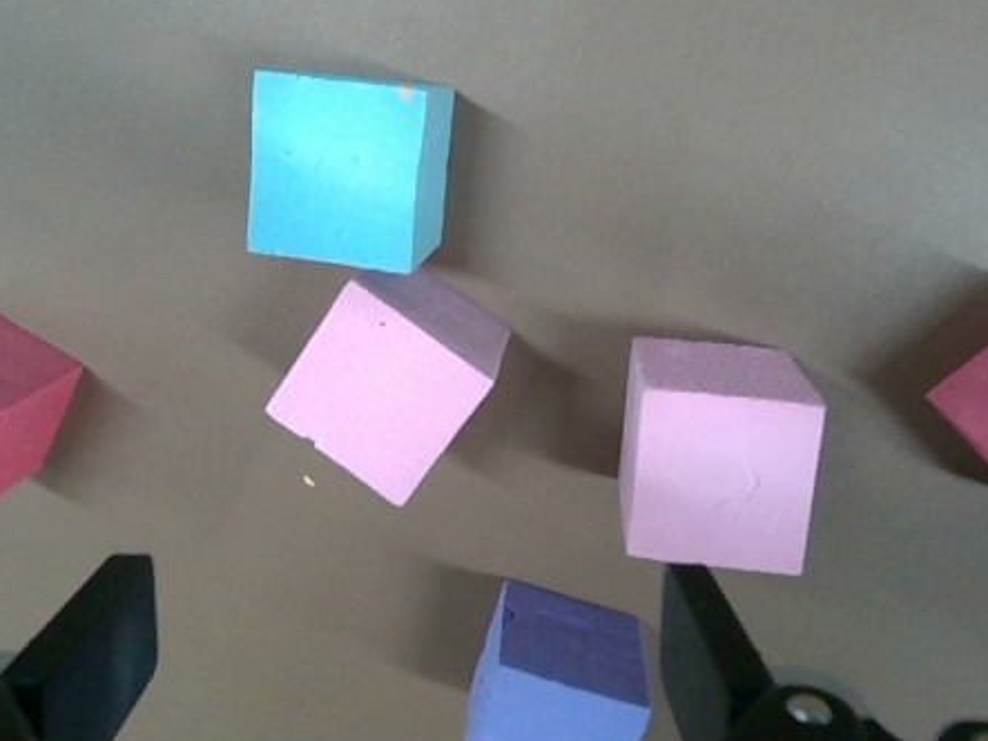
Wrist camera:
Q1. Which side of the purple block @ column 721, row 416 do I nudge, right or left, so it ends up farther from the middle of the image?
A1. left

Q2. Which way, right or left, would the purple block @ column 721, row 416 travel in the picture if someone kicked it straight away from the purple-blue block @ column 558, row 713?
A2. right

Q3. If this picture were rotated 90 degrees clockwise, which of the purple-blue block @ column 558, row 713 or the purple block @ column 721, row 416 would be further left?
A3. the purple-blue block

